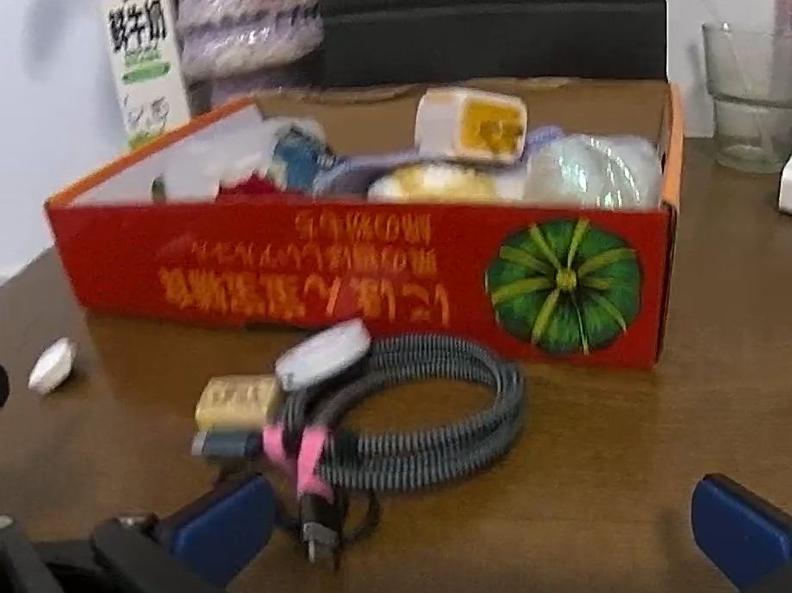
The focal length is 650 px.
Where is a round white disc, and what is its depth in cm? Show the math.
Pixel: (325, 355)
Endpoints: (277, 380), (368, 333)
Size in the image = √((368 − 277)² + (380 − 333)²) = 102 px
Real size ≈ 4.0 cm
Distance = focal length × real size / size in the image = 650 × 4.0 / 102 = 25.5 cm
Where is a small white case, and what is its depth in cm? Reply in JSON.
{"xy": [52, 366], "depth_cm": 26.4}
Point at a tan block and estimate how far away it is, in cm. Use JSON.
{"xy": [238, 400], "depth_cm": 23.2}
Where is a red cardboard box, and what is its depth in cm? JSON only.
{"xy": [329, 273], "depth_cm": 26.3}
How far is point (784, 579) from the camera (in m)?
0.07
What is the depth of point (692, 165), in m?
0.47
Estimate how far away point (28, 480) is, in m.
0.21
